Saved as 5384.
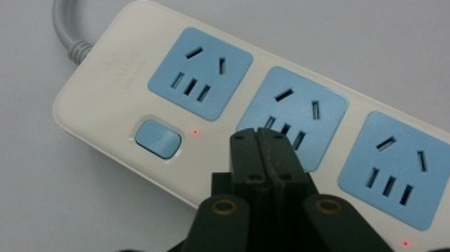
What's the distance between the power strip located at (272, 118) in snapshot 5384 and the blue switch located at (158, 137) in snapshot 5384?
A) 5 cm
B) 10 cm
A) 5 cm

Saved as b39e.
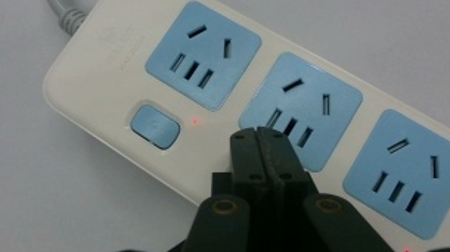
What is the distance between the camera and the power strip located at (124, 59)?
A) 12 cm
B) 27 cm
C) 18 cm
A) 12 cm

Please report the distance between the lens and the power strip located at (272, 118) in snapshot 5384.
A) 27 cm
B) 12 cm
B) 12 cm

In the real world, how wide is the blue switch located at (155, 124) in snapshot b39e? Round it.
1 cm

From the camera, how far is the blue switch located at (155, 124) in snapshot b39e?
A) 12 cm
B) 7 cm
A) 12 cm

